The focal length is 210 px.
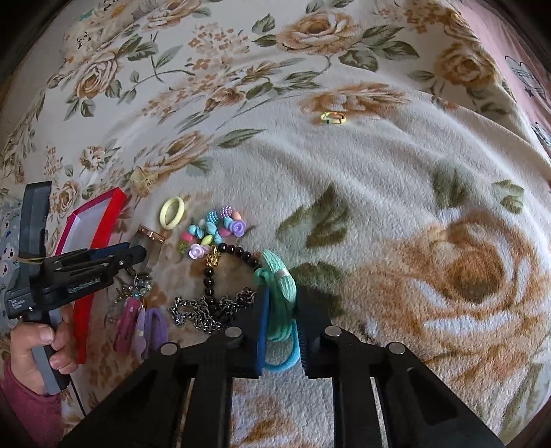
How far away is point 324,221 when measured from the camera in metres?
0.15

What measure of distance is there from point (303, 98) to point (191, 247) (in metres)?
0.25

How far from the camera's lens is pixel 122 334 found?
0.14m

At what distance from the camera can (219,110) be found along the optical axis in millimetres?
316

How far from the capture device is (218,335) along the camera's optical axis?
76 mm

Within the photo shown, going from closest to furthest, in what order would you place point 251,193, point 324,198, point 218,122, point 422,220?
point 422,220
point 324,198
point 251,193
point 218,122

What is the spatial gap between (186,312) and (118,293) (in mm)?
117

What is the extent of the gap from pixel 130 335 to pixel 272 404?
0.14 m

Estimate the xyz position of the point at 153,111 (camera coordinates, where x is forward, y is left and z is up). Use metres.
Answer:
(0.395, 0.319, 0.314)

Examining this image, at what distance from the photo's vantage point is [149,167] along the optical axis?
29.1 centimetres

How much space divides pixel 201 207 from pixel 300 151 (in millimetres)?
111

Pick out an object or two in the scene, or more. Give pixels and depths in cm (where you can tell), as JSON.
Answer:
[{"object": "mint green hair tie", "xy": [277, 286]}, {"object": "dark chain", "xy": [207, 310]}, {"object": "small ring", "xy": [332, 117]}, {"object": "watch", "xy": [150, 238], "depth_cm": 20.7}, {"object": "black bead bracelet", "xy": [224, 262]}, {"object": "blue hair tie", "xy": [286, 365]}]

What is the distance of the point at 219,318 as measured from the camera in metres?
0.14

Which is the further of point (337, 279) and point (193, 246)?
point (193, 246)

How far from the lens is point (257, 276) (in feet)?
0.44

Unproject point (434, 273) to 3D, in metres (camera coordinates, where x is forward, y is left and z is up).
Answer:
(0.106, -0.097, -0.024)

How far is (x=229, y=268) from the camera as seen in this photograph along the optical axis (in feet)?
0.52

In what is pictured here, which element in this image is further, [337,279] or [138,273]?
[138,273]
